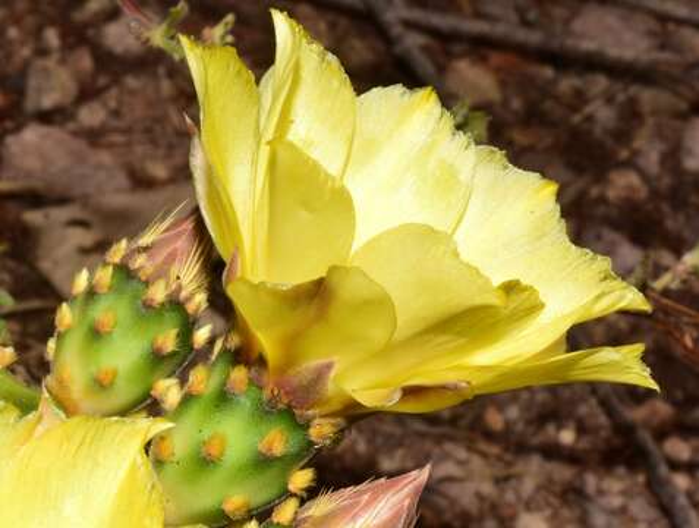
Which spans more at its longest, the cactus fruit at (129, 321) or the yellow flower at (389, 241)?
The yellow flower
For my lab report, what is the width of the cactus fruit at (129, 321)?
1.9 cm
